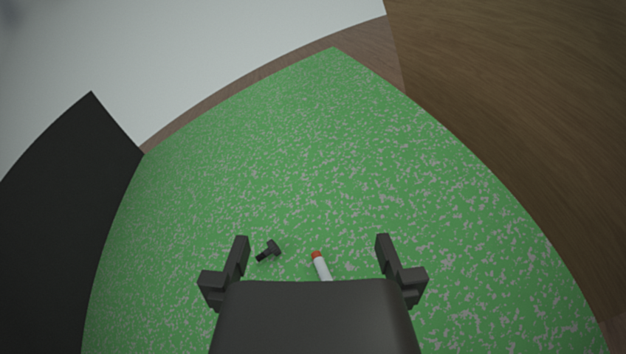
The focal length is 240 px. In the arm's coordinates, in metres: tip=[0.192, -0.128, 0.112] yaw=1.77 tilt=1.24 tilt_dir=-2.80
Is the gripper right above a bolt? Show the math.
Bolt: pixel (269, 251)
Where the gripper would land if lowered straight down: (350, 286)
Error right in the image ≈ -0.101 m
Error up in the image ≈ 0.057 m
Image right, in the arm's axes = (cos(yaw), sin(yaw)) = (cos(1.77), sin(1.77)) = (-0.198, 0.980)
Image up, in the arm's axes = (-sin(yaw), cos(yaw)) = (-0.980, -0.198)
Move = error right · image right + error up · image up = -0.101 · (-0.198, 0.980) + 0.057 · (-0.980, -0.198) = (-0.036, -0.110) m
Goal = tip + move = (0.192, -0.128) + (-0.036, -0.110) = (0.156, -0.238) m
Distance to move = √((-0.036)² + (-0.110)²) = 0.116 m
Lined up (within 0.02 m)? 0.116 ≥ 0.02, so no
